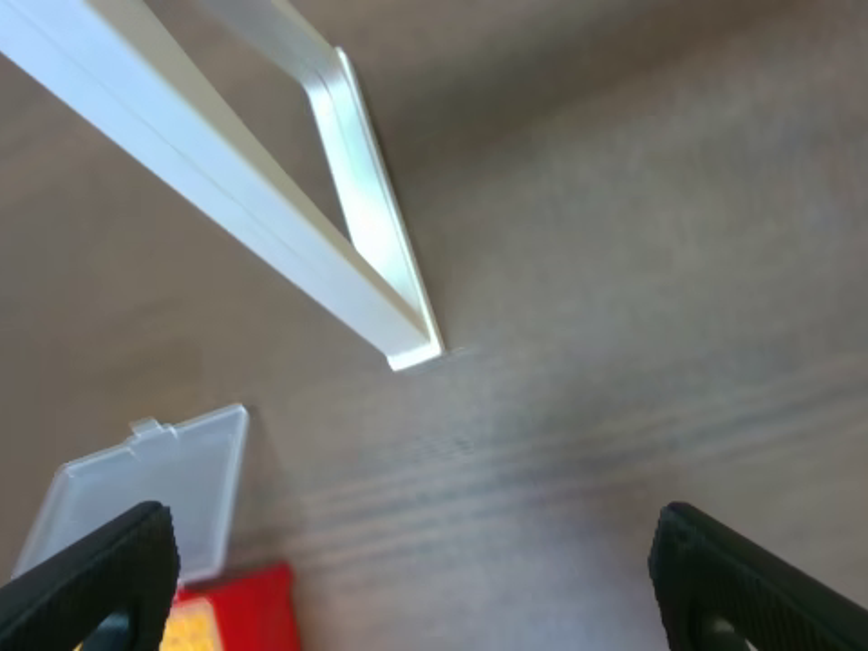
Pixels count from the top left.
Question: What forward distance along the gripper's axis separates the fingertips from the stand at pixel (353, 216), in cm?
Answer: 20.8 cm.

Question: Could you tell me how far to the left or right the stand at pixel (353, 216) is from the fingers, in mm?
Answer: 32 mm left.

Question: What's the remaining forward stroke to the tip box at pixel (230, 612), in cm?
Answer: 8.4 cm.

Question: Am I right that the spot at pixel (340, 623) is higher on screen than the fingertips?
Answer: No.

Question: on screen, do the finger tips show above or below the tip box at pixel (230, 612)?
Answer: Above.

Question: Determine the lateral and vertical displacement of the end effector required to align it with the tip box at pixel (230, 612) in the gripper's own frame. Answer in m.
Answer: 0.076 m left, then 0.144 m down.

